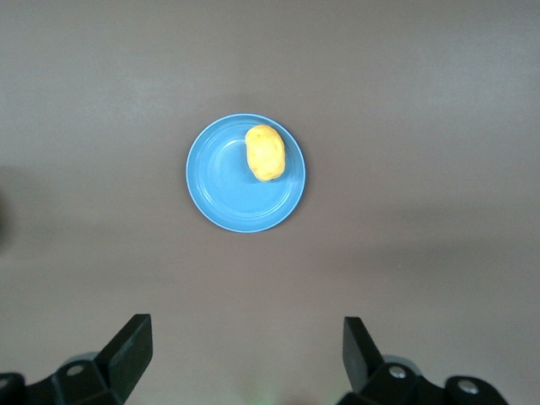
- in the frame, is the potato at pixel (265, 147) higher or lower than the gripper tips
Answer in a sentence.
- The potato at pixel (265, 147) is higher in the frame.
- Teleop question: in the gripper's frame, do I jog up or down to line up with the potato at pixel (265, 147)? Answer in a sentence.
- To aim directly at the potato at pixel (265, 147), the end effector must shift, in its own frame, up.
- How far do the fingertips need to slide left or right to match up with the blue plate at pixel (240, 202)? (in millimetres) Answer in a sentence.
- Lining my fingers up with the blue plate at pixel (240, 202) takes a sideways move of 40 millimetres left.
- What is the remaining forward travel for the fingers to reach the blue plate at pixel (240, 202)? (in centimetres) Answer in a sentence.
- The approach-axis offset between the TCP and the blue plate at pixel (240, 202) is 41.4 centimetres.
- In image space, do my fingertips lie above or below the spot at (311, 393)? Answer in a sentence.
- In the photo, the fingertips are above the spot at (311, 393).
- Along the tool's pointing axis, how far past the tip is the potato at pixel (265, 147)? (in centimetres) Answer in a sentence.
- Projected onto the approach axis, the distance from the fingertips to the potato at pixel (265, 147) comes to 35.7 centimetres.
